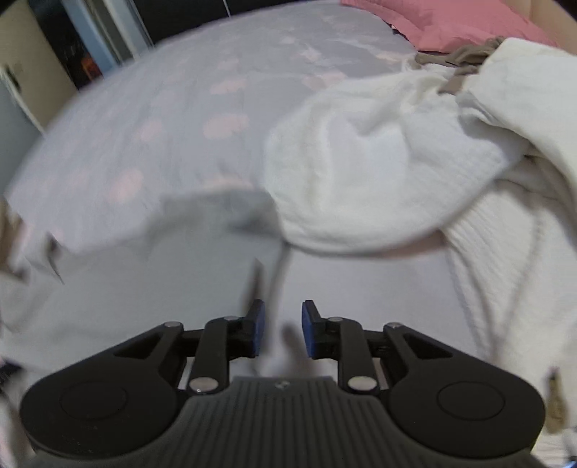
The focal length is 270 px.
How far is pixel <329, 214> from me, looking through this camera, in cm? About 20.8 cm.
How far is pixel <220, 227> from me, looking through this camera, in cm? About 24.8 cm.
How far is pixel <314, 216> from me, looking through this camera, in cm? About 20.8 cm.
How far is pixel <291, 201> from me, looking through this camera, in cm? About 22.2 cm.
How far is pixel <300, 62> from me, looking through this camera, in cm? About 44.9 cm.
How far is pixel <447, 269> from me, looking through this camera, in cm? About 18.6 cm.
